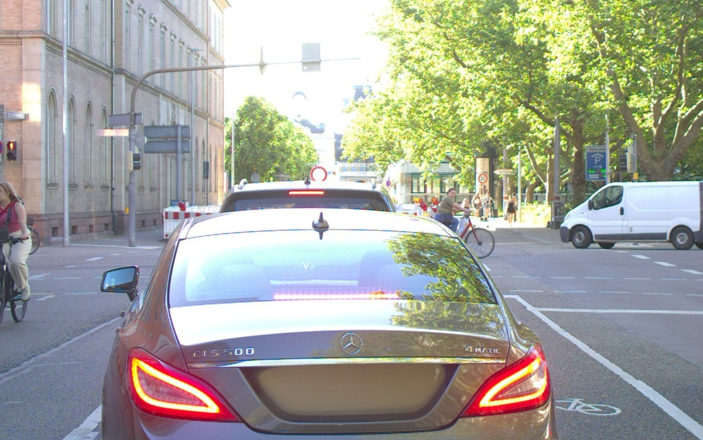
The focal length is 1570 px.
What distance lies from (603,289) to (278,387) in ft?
66.0

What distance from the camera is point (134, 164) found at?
187 ft

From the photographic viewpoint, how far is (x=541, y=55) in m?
65.2

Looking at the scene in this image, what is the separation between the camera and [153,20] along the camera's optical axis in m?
61.1

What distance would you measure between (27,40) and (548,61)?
91.1 feet

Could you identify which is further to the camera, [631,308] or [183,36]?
[183,36]

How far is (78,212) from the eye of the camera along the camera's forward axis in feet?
157

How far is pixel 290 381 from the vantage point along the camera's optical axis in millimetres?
5721

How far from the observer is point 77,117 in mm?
44655

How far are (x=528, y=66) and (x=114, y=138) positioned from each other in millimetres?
19530

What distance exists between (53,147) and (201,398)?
130ft

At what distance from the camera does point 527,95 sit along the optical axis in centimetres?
6906

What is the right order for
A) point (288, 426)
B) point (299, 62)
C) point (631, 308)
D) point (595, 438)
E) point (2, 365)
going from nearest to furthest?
point (288, 426)
point (595, 438)
point (2, 365)
point (631, 308)
point (299, 62)

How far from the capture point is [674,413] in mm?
11040

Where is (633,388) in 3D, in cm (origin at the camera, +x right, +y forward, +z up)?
(223, 1237, -133)

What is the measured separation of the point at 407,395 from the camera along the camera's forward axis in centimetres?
577

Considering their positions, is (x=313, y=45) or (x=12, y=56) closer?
(x=12, y=56)

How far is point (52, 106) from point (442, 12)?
3040 centimetres

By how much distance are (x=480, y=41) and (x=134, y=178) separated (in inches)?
855

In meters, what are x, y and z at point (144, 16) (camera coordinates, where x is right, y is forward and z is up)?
(-7.84, 59.58, 7.66)

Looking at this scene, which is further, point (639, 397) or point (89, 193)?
point (89, 193)

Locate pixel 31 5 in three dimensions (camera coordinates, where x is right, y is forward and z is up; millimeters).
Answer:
(-9053, 44459, 6025)

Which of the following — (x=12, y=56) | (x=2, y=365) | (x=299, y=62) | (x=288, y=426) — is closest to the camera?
(x=288, y=426)
